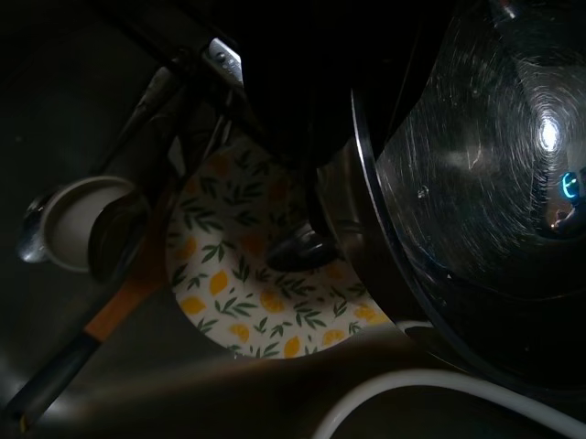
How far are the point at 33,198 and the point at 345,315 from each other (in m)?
0.254

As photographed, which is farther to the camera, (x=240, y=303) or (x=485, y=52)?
(x=240, y=303)

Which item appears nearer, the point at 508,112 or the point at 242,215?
the point at 508,112

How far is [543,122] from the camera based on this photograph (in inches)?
5.23

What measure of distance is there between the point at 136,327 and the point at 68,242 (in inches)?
3.73

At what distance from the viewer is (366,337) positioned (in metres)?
0.301

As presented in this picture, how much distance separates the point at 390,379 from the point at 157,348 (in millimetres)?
193

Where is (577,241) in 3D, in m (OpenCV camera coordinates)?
(0.102, 0.005, 0.128)

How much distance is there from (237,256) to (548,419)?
213mm

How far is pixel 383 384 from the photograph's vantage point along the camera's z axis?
25.8cm

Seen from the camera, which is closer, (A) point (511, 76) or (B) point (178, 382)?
(A) point (511, 76)

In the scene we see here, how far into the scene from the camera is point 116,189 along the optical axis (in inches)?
10.29

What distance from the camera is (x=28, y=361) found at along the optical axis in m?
0.305

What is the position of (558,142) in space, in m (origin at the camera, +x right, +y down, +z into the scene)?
(0.098, -0.032, 0.132)

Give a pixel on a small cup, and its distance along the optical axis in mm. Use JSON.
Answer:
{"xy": [78, 224], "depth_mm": 248}

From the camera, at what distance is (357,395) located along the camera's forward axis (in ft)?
0.853

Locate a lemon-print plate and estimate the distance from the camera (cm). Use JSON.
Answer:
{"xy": [248, 293], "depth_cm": 27.4}

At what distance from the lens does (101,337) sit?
0.300 meters

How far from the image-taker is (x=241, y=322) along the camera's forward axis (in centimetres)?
27.7
